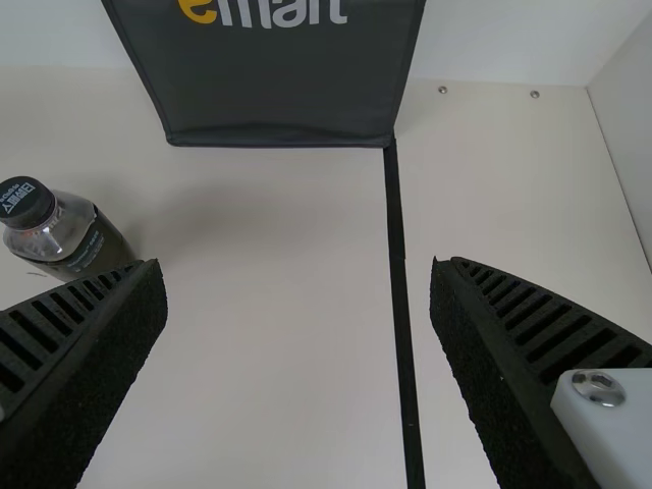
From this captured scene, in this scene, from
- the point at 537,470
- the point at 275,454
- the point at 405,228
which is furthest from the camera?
the point at 405,228

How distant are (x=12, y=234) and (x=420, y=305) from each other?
1.272ft

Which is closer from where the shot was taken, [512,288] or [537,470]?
[537,470]

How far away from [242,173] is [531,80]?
45.6 centimetres

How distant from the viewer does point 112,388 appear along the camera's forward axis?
0.279 ft

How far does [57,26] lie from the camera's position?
0.52m

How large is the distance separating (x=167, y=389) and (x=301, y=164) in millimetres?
306

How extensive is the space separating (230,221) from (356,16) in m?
0.26

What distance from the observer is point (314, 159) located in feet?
1.73

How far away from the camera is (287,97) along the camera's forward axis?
450 millimetres

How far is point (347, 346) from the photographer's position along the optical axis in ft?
1.40

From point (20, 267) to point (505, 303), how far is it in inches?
20.70

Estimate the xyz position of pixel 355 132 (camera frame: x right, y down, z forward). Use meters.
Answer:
(0.036, -0.144, 0.518)

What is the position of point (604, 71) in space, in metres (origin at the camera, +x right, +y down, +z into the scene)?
(0.402, -0.249, 0.572)

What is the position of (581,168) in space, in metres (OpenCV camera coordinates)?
(0.349, -0.103, 0.543)

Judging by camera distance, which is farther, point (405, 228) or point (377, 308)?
point (405, 228)

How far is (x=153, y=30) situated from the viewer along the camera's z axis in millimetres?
374

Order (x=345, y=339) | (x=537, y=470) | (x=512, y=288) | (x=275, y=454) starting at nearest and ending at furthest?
(x=537, y=470)
(x=512, y=288)
(x=275, y=454)
(x=345, y=339)

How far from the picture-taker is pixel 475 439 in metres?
0.39

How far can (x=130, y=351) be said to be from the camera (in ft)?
0.31

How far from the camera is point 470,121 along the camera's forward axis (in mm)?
568

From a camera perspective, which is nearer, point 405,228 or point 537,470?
point 537,470

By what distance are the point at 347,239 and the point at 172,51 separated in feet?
0.89
